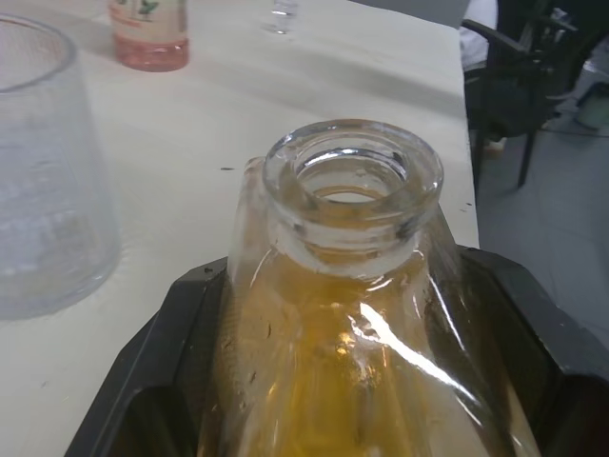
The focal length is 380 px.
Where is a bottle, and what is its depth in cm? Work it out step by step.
Position in the image: (150, 40)
Endpoints: (114, 35), (186, 35)
Span in the image = 186 - 114 = 72 px
Physical span ≈ 5.6 cm
Depth = focal length × physical span / span in the image = 380 × 5.6 / 72 = 29.6 cm
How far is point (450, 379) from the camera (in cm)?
6.6
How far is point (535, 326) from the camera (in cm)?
6.2
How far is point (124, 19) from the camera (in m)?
0.287
